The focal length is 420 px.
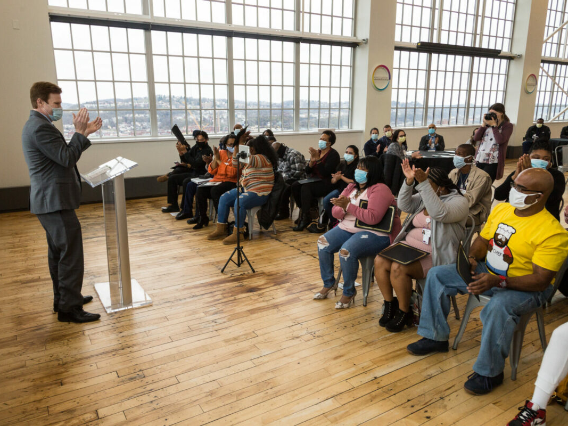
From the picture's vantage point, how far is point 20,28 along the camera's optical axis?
6.13m

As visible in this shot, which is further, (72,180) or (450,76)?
(450,76)

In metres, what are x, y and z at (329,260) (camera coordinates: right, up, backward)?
(0.38, -0.40, -3.48)

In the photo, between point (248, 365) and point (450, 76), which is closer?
point (248, 365)

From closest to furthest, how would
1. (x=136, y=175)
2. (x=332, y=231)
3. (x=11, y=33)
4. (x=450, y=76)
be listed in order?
(x=332, y=231) → (x=11, y=33) → (x=136, y=175) → (x=450, y=76)

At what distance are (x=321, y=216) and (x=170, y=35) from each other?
15.5 ft

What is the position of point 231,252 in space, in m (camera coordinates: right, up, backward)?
(-0.60, -0.45, -4.79)

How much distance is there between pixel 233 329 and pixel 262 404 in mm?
866

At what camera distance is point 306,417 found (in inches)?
85.7

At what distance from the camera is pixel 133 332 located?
3.03 meters

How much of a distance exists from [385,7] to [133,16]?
19.4 ft

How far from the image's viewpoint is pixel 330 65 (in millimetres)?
9922

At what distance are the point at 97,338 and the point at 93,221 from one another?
11.7ft

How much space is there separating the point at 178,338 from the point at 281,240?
250 centimetres

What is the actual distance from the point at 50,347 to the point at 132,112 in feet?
18.6

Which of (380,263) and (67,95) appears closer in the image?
(380,263)

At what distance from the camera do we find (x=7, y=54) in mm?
6099

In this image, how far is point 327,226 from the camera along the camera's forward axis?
5736 millimetres

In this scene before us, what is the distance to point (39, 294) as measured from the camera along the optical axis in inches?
142

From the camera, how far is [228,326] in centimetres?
313

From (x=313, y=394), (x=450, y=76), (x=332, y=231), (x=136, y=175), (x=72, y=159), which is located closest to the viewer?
(x=313, y=394)

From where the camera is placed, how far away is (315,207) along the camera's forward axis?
5924 mm

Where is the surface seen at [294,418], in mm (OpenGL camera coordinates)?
(52, -1067, -2175)
